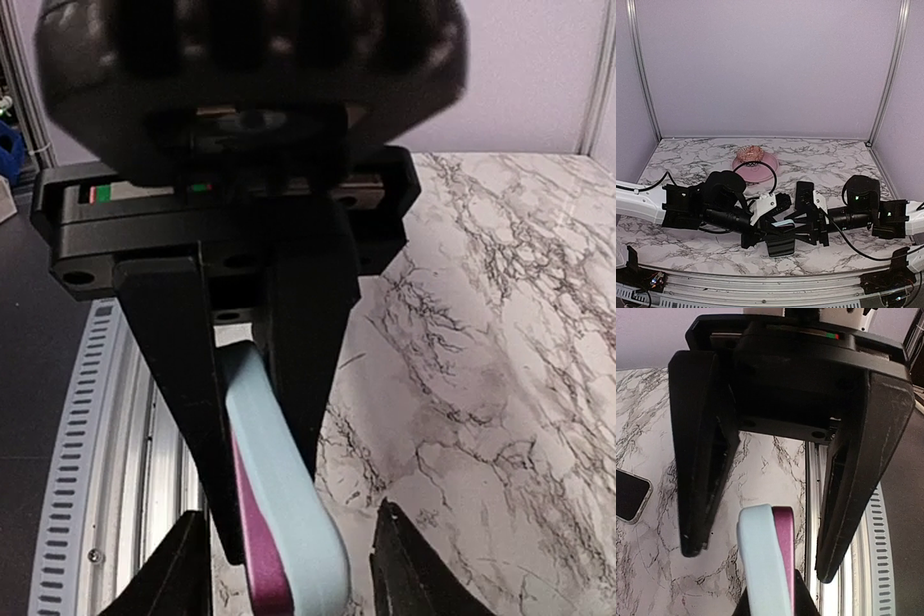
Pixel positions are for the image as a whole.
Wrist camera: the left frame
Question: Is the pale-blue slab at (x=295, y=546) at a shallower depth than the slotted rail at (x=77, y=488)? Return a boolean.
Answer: true

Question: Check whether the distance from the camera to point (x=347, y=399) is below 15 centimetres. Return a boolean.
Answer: false

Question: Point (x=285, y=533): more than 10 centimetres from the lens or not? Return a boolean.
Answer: false

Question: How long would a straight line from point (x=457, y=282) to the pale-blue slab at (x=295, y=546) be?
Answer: My estimate is 41.7 centimetres.

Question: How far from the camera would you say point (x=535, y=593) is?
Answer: Point (x=535, y=593) sits about 22.3 centimetres away.

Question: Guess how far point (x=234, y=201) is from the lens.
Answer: I'd estimate 9.7 centimetres.

